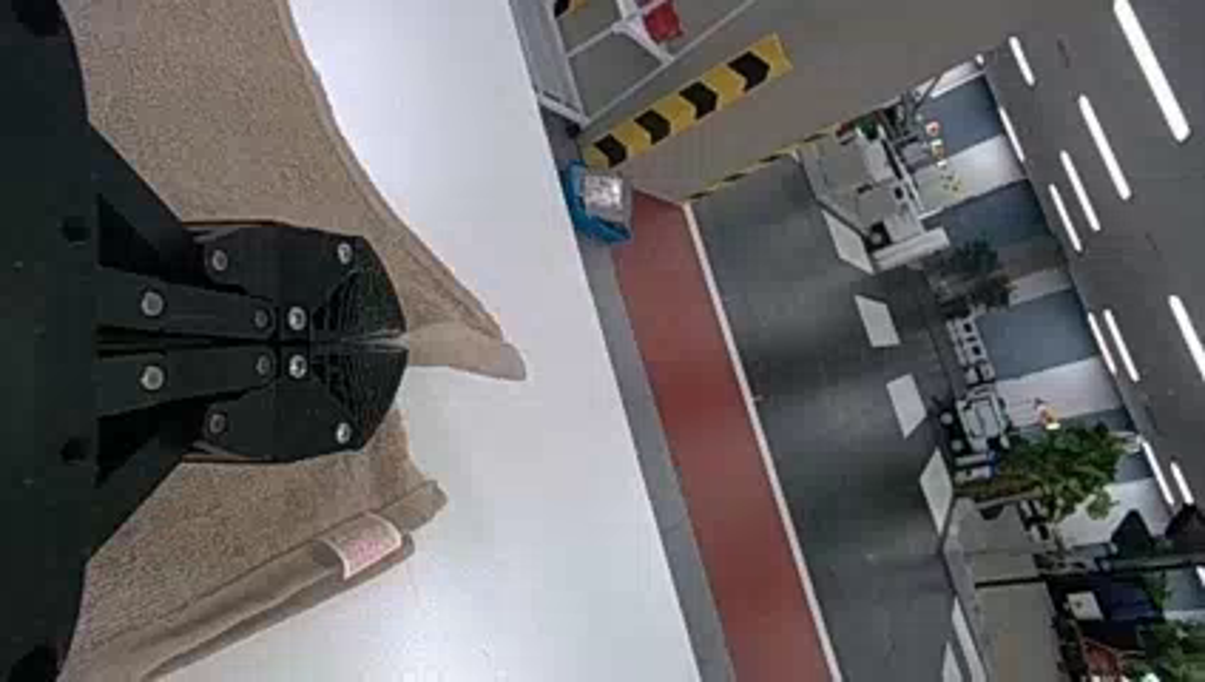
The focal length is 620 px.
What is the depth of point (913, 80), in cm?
234.3
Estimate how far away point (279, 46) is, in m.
0.317
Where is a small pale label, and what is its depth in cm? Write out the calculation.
Position in the image: (365, 538)
Edges: (338, 556), (392, 524)
Size in pixels = √((392 - 338)² + (556 - 524)²) = 63 px
Physical size ≈ 2.9 cm
Depth = focal length × physical size / size in pixels = 620 × 2.9 / 63 = 28.5 cm
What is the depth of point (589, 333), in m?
0.482
